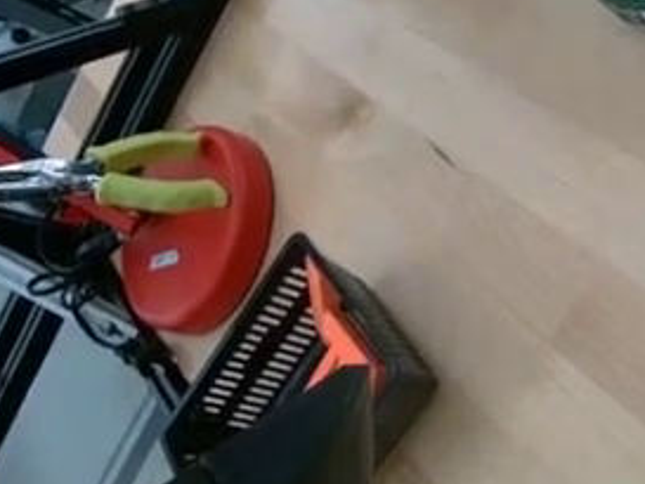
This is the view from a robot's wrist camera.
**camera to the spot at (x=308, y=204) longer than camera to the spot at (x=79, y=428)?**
no

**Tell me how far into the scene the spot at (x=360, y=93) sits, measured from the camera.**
about 490 millimetres

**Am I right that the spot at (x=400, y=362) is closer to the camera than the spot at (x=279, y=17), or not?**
yes

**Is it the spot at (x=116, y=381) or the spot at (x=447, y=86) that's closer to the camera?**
the spot at (x=447, y=86)

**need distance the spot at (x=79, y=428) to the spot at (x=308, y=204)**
about 299 millimetres

